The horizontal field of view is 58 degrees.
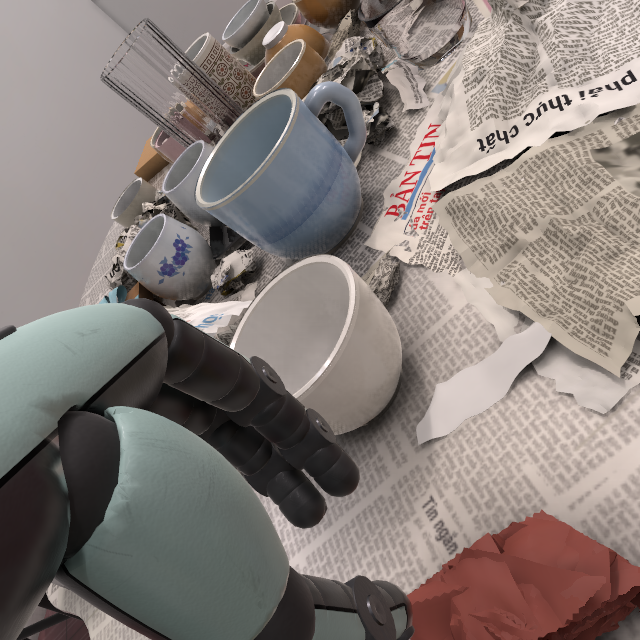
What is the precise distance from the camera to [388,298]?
0.342 metres

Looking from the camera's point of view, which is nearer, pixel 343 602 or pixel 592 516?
pixel 343 602

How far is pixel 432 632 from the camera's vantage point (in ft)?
0.636

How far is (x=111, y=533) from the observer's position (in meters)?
0.071

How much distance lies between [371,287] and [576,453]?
0.156 m

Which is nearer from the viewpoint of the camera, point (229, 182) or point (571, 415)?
point (571, 415)

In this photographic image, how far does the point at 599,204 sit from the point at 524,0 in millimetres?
170

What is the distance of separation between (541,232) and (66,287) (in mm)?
1527

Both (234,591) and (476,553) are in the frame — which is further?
(476,553)

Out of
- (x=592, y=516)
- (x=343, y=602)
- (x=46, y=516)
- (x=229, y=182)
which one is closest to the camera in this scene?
(x=46, y=516)

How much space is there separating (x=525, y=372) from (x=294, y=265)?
0.128 metres

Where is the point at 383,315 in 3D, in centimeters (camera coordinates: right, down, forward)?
(3.1, -0.2, 28.0)

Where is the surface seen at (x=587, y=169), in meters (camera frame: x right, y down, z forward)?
(0.129, -0.073, 0.281)

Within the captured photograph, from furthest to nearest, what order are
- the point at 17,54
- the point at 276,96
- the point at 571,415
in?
the point at 17,54
the point at 276,96
the point at 571,415

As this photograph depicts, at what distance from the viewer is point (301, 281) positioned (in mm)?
318

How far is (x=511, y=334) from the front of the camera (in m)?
0.274

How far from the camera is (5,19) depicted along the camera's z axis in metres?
1.784

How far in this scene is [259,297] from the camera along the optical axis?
321mm

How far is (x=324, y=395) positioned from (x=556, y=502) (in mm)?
102

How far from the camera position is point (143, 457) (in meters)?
0.075

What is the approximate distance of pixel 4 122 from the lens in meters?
1.638

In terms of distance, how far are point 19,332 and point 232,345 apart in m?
0.227

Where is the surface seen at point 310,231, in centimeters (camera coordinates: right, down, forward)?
(-0.6, -5.8, 38.3)
